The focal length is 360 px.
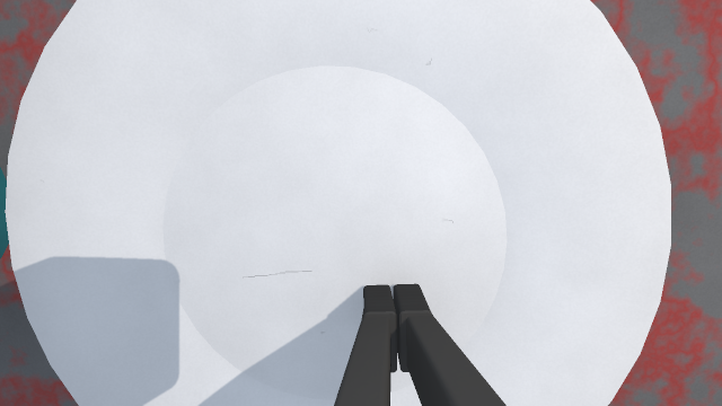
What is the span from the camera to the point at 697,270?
128 mm

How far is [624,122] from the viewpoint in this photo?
10.7 cm

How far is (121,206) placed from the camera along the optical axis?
124 millimetres

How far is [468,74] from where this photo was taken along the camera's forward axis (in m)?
0.113

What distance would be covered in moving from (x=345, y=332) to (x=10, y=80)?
0.150 m

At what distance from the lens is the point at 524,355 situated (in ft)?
0.412

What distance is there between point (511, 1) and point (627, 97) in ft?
0.145

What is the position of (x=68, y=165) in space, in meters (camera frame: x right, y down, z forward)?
(-0.096, -0.012, 0.118)

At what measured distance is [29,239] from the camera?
0.120 metres

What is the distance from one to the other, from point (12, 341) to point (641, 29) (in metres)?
0.258

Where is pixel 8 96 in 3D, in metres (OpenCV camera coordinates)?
(-0.126, -0.038, 0.128)

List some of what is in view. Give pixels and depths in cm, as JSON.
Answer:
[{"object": "plate", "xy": [331, 182], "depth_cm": 12.4}]

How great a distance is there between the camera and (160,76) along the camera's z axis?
0.376ft

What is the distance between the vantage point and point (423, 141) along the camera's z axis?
121mm
